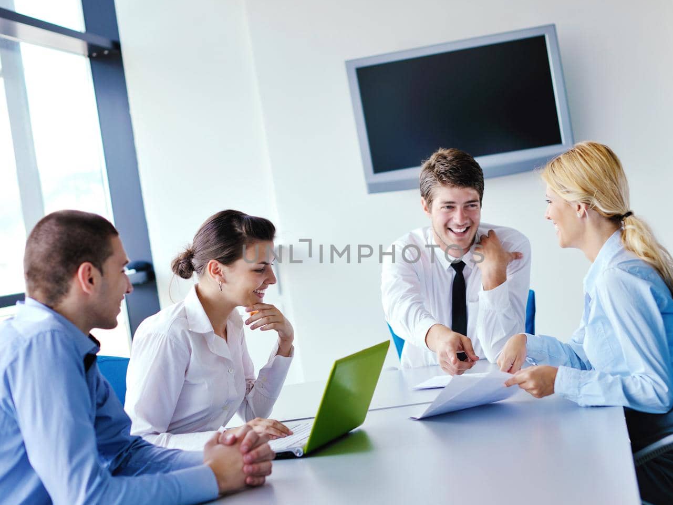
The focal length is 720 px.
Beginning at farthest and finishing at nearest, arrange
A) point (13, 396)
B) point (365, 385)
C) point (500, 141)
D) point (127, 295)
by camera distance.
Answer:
point (127, 295) → point (500, 141) → point (365, 385) → point (13, 396)

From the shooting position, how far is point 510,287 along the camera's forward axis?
2637 millimetres

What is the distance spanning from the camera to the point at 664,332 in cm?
168

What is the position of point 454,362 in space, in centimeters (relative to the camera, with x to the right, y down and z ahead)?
(35, 33, 212)

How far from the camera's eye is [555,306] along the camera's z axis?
12.8 feet

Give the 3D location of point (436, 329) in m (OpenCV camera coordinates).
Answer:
(0.32, 0.25, 2.31)

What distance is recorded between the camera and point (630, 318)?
169cm

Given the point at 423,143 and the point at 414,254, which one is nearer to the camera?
the point at 414,254

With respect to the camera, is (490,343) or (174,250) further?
(174,250)

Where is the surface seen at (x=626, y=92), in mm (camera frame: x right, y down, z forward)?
(1554, -859, 3779)

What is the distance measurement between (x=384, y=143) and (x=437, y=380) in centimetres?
204

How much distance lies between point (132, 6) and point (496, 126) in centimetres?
237

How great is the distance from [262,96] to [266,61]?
0.65ft

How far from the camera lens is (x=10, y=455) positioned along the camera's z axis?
1.31 metres

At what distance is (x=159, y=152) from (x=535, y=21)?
2358mm

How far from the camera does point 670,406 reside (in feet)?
5.51

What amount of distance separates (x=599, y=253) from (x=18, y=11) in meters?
3.46

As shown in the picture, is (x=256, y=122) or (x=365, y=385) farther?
(x=256, y=122)

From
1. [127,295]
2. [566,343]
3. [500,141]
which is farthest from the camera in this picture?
[127,295]

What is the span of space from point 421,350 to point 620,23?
7.31ft

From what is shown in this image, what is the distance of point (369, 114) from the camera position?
3.99 m

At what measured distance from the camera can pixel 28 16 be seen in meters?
3.91

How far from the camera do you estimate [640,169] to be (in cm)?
377
